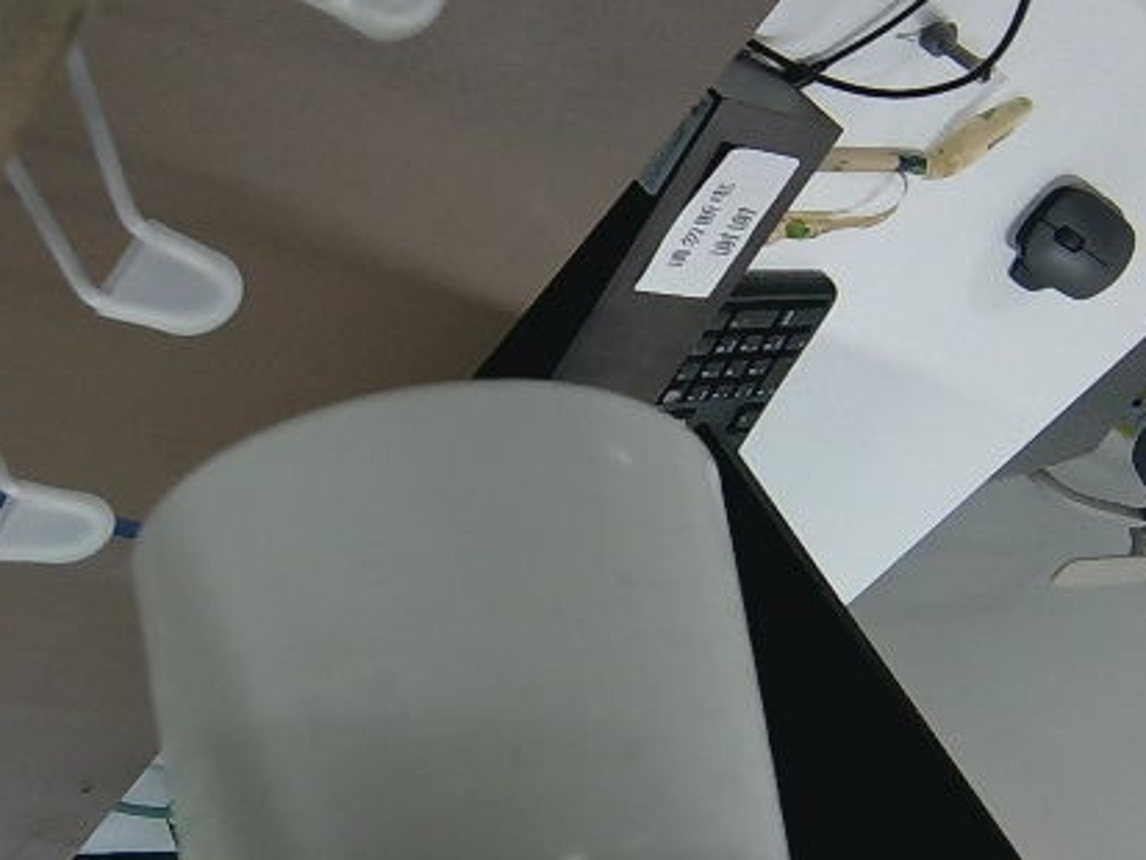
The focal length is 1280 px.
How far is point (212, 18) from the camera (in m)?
0.374
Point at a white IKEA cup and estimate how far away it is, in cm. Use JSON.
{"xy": [456, 697], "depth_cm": 11.6}
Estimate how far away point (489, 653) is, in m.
0.117
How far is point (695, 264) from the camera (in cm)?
60.5
